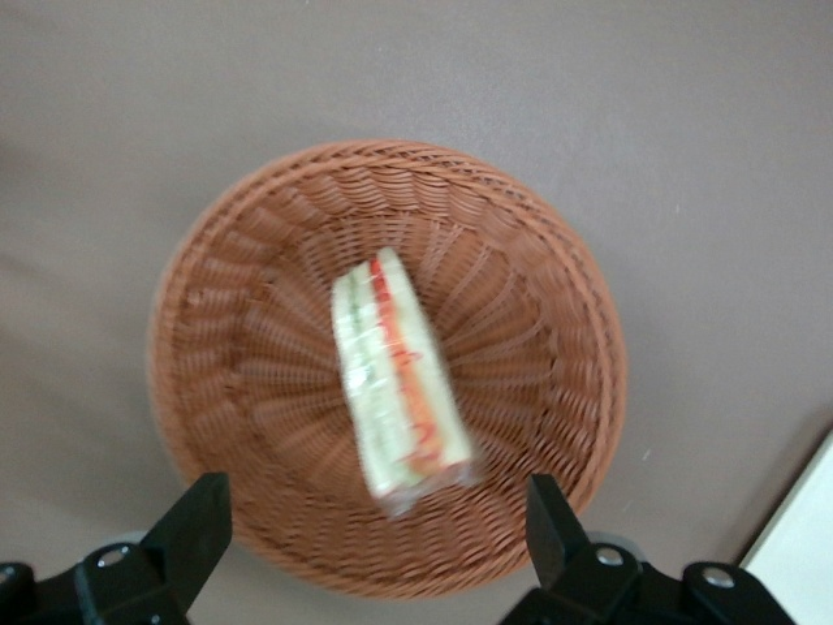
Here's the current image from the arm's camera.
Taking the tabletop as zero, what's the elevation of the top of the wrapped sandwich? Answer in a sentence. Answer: The top of the wrapped sandwich is 136 millimetres above the tabletop.
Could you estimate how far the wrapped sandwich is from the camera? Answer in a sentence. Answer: The wrapped sandwich sits 237 millimetres from the camera.
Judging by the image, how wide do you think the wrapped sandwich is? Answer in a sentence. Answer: The span of the wrapped sandwich from edge to edge is 54 millimetres.
